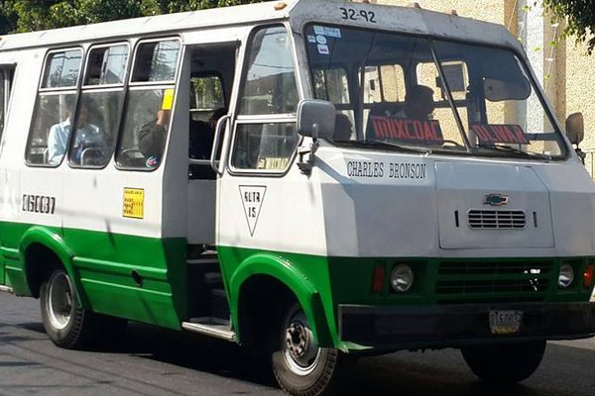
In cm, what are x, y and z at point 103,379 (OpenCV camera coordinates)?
(-146, 137, 917)

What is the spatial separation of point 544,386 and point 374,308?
7.26ft

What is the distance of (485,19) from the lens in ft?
64.4

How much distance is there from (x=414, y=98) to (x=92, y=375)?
10.7ft

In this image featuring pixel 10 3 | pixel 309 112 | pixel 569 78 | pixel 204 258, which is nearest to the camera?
pixel 309 112

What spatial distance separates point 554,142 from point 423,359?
244 centimetres

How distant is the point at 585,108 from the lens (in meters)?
18.8

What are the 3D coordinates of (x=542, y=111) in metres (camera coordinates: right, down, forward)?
(1.81, -0.64, 9.02)

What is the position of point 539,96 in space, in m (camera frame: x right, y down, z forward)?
(1.79, -0.75, 9.03)

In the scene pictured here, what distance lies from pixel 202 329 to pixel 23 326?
148 inches

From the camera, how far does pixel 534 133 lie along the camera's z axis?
8.77 meters

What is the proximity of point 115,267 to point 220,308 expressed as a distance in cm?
114

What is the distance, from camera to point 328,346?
770 centimetres

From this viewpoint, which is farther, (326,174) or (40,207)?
(40,207)

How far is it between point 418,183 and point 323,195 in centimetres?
64

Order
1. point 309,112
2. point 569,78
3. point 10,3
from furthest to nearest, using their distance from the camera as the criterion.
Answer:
point 10,3
point 569,78
point 309,112

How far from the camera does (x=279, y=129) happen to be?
8.20m

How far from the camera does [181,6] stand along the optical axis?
20.5 m

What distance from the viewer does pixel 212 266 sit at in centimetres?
915

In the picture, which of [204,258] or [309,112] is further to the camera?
[204,258]

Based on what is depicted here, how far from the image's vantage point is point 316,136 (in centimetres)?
758

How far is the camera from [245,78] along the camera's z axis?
8.55 m
